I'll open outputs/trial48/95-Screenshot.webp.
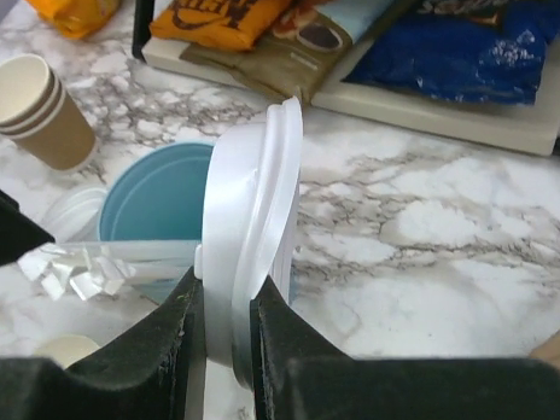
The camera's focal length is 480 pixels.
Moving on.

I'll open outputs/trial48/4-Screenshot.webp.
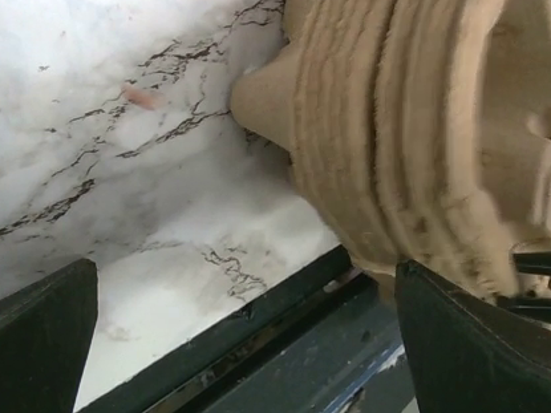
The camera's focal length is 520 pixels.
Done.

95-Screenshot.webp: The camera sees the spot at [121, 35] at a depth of 653mm.
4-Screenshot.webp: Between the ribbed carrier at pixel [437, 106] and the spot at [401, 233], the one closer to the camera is the ribbed carrier at pixel [437, 106].
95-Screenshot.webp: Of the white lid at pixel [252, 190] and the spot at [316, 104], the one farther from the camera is the spot at [316, 104].
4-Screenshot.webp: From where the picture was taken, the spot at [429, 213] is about 125mm away.
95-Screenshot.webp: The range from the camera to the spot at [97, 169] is 542mm.
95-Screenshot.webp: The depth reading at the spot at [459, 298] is 392mm.
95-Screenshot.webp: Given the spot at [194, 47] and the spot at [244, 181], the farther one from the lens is the spot at [194, 47].
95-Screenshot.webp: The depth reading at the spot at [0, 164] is 582mm.
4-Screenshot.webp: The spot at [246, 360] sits 235mm from the camera.
